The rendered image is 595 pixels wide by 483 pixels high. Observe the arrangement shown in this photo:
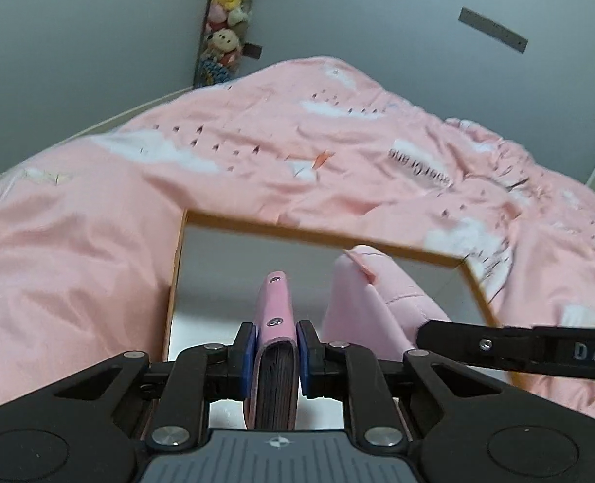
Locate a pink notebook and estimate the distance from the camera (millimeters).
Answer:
[275,308], 145 millimeters

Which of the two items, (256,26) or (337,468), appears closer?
(337,468)

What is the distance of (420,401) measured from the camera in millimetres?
80

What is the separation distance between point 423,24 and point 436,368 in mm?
2160

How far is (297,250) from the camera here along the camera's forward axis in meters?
0.33

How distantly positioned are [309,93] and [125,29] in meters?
1.11

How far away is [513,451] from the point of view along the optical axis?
49 mm

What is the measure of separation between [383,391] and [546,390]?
1.133ft

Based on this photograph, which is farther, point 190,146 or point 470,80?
point 470,80

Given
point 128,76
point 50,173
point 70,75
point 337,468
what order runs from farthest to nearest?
1. point 128,76
2. point 70,75
3. point 50,173
4. point 337,468

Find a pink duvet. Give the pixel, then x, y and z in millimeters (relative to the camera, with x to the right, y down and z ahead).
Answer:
(58, 259), at (-196, 15, 252)

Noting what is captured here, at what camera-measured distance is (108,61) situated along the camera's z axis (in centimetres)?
137.4

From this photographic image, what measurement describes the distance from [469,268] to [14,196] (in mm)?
473

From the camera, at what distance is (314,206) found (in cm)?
49.1

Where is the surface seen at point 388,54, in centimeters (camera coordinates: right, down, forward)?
(53.7, -108.2, 186.6)

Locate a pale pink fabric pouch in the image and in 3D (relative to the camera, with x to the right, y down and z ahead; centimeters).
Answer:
(374, 303), at (3.9, 3.1, 18.0)

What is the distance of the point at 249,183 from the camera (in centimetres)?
47.5

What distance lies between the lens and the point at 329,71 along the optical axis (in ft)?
3.71

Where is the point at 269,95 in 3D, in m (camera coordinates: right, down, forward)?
(-0.069, -0.370, 0.867)

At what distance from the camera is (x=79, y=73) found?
1.24 metres
